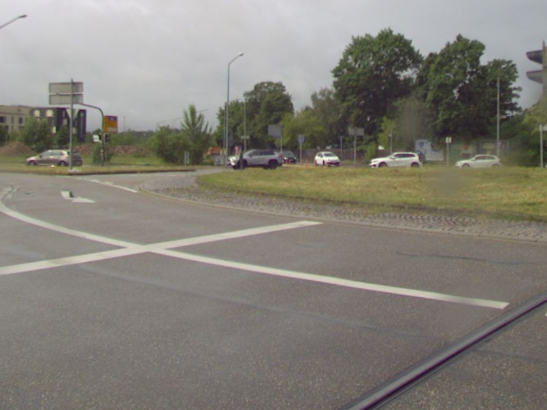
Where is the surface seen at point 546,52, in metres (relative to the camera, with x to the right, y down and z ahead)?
(5.01, -2.71, 12.20)

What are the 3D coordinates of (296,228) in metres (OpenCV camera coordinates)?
(0.43, 0.41, 12.50)

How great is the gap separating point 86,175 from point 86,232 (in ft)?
107

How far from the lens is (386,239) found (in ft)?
36.3

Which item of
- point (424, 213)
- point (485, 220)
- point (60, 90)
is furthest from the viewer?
point (60, 90)

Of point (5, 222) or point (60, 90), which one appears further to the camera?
point (60, 90)

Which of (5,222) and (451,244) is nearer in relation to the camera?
(451,244)

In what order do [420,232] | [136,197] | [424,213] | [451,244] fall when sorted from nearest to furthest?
[451,244] → [420,232] → [424,213] → [136,197]

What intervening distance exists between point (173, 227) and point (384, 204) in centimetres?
508

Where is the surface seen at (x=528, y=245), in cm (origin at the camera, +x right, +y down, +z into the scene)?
(381, 58, 1024)

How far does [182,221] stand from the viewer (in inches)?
564

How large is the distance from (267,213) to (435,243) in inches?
192

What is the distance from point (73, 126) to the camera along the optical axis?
1448 inches

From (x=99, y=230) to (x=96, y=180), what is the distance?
26.0 metres

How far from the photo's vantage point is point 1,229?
12.9m

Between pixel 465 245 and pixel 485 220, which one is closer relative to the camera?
pixel 465 245

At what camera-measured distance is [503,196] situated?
19.3 meters

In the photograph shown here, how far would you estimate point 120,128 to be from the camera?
6167 cm

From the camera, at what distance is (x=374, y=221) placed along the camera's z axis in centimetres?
1320

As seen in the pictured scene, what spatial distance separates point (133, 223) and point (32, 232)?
200 cm

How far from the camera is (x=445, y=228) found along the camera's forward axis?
12.0 metres

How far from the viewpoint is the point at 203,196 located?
20.5 metres

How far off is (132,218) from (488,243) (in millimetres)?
7434
